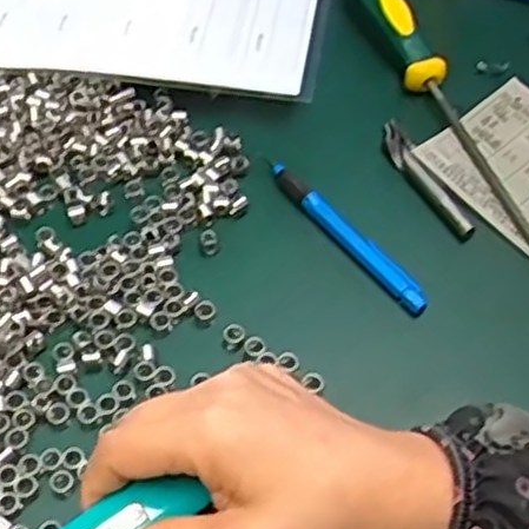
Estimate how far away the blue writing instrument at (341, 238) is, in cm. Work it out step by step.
Edges: (272, 164), (425, 309)
Actual size ≈ 11.1 cm
Size in the image = √((425 − 272)² + (309 − 164)²) = 211 px
Focal length ≈ 830 px
Distance from the camera = focal length × actual size ÷ size in the image = 830 × 11.1 ÷ 211 = 43.7 cm
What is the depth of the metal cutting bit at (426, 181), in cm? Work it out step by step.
Edges: (383, 127), (467, 239)
Actual size ≈ 7.7 cm
Size in the image = √((467 − 383)² + (239 − 127)²) = 140 px
Distance from the camera = focal length × actual size ÷ size in the image = 830 × 7.7 ÷ 140 = 45.6 cm
